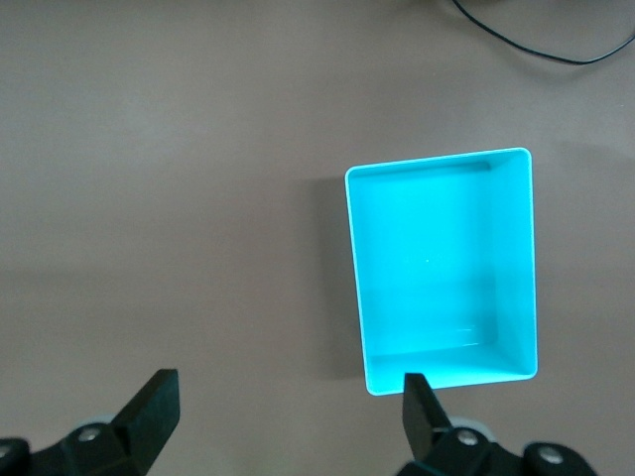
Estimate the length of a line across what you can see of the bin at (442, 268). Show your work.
Actual span ≈ 25.7 cm
Opposite edges: (356, 281), (534, 262)
Apparent span = √((534 − 356)² + (281 − 262)²) = 179 px
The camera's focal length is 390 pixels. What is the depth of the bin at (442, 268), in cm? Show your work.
Depth = focal length × actual span / apparent span = 390 × 25.7 / 179 = 56.0 cm
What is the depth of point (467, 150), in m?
0.588
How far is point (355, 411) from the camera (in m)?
0.653
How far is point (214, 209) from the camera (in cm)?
60.3
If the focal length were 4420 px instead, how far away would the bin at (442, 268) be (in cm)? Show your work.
Depth = focal length × actual span / apparent span = 4420 × 25.7 / 179 = 634.6 cm
